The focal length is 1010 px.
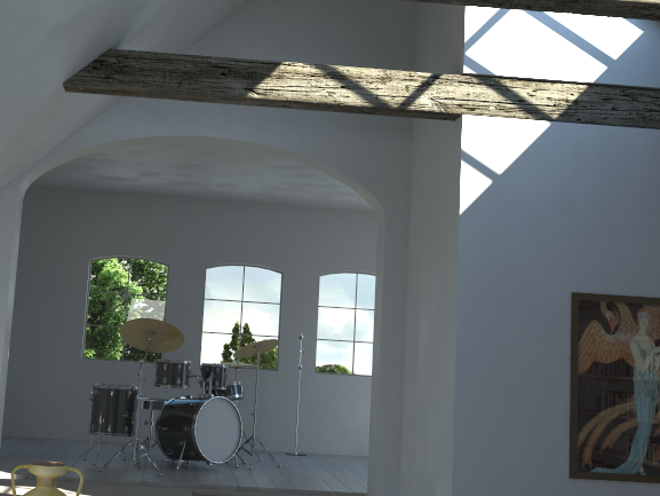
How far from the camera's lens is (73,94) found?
6075 millimetres

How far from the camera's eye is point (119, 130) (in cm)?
699

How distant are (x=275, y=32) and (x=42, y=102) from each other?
6.81ft

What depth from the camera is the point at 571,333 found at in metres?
6.02

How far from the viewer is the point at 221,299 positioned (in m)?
12.2

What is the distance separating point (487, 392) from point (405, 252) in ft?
5.17

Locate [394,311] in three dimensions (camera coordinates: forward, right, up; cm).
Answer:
(718, 44, -44)

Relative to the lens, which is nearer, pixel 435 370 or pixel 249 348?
pixel 435 370

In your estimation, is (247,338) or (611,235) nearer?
(611,235)

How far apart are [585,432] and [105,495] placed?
3756mm

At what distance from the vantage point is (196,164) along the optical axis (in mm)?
9980

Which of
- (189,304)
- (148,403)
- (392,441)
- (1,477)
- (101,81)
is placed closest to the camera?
(101,81)

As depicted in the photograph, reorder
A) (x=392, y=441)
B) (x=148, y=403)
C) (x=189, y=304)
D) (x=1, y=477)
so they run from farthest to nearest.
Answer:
(x=189, y=304), (x=148, y=403), (x=1, y=477), (x=392, y=441)

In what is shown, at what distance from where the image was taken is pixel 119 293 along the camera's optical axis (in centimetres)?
1203

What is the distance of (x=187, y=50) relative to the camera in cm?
712

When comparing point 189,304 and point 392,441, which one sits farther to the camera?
point 189,304

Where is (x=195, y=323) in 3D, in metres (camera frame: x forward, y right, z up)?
(12.05, -1.61, -0.90)

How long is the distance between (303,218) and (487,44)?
6445mm

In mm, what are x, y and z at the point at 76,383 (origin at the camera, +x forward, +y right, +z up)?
(11759, -2978, -1588)

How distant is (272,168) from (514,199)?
4344 mm

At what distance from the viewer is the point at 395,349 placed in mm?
7151

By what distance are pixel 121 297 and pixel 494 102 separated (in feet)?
23.0

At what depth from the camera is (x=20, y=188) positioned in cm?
686
